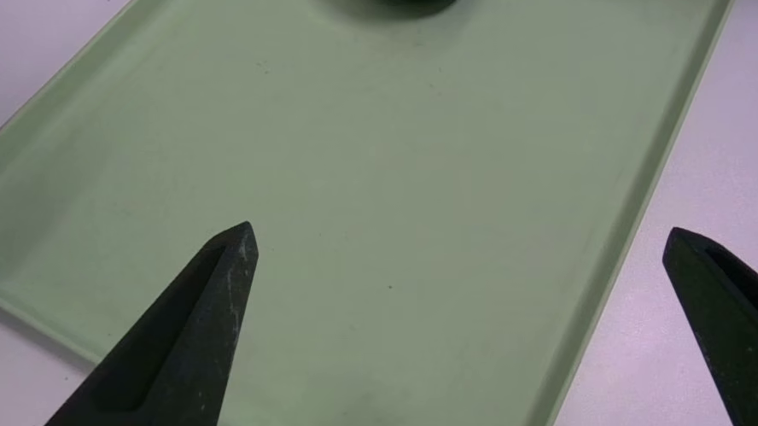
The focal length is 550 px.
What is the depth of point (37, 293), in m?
0.23
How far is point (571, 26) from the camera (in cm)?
30.9
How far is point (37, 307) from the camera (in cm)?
22.4
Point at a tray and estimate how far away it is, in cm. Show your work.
Location: (399, 207)
Endpoints: (88, 43), (616, 272)
Apparent size = √((616 − 88)² + (272 − 43)²) = 576 px
Physical size ≈ 27.2 cm
Distance = focal length × physical size ÷ apparent size = 550 × 27.2 ÷ 576 = 26.0 cm
